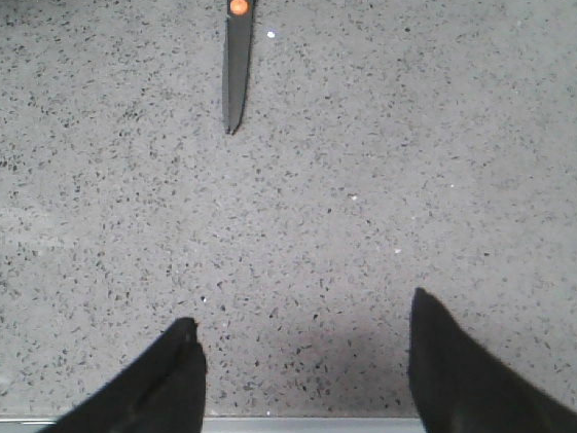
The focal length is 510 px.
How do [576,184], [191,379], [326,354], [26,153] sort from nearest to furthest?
[191,379] → [326,354] → [26,153] → [576,184]

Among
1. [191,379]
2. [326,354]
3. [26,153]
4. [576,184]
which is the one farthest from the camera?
[576,184]

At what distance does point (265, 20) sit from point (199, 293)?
16.6 centimetres

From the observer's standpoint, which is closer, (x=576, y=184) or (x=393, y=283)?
(x=393, y=283)

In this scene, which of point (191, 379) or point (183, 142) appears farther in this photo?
point (183, 142)

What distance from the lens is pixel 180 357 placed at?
0.096m

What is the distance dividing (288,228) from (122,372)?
0.523ft

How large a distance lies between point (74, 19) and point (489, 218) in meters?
0.247

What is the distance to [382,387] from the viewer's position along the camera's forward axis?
220 mm

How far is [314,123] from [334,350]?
11.9cm

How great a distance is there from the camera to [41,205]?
239 mm

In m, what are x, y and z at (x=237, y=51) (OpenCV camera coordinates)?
(-0.028, -0.091, 0.281)

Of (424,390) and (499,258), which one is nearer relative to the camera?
(424,390)

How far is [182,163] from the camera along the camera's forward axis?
25.4cm

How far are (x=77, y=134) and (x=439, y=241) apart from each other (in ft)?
0.614

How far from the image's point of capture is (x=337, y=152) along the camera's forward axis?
0.265 metres

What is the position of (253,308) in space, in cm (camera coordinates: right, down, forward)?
(-1.6, 4.1, 22.9)

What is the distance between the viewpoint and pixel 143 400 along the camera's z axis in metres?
0.080

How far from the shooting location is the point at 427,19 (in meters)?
0.309

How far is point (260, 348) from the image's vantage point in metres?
0.222

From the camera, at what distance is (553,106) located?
291 millimetres

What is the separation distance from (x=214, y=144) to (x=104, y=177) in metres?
0.055

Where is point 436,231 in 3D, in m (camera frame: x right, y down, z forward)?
(0.074, 0.008, 0.252)
